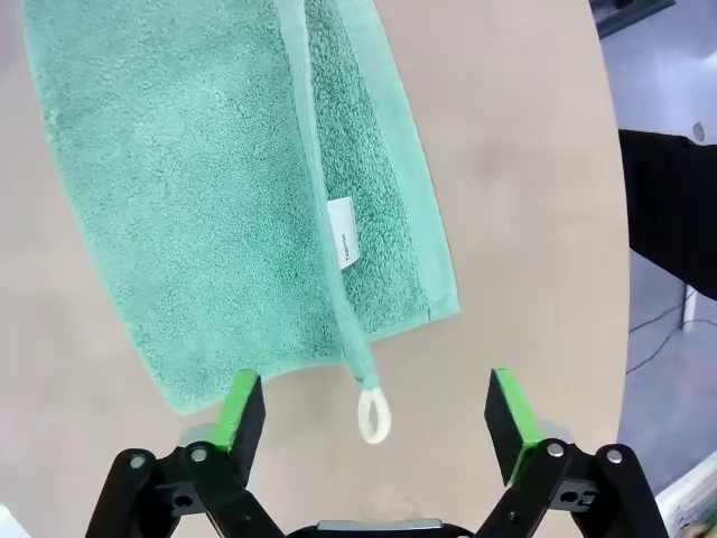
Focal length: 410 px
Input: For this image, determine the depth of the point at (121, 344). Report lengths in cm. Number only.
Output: 20.8
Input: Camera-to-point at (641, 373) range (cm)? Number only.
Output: 138.1
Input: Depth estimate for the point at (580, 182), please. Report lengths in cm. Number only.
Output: 21.3
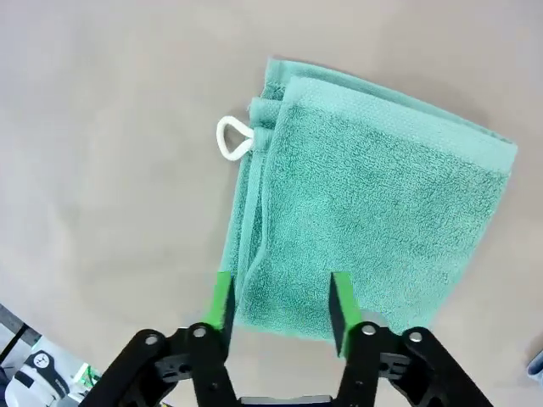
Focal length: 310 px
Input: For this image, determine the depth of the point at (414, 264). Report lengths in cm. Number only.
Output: 19.8
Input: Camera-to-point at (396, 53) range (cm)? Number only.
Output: 16.9
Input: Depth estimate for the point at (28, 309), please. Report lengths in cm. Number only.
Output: 35.8
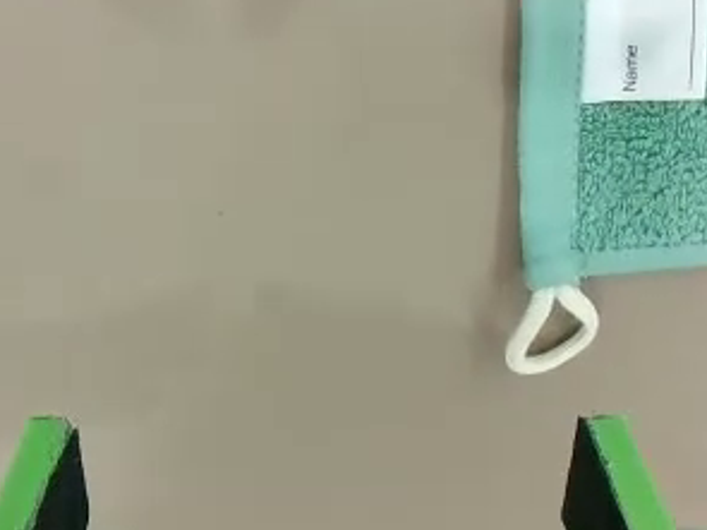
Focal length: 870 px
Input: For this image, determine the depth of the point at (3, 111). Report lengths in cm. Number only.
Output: 20.9
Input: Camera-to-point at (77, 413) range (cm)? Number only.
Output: 24.6
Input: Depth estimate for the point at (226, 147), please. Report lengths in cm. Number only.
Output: 21.8
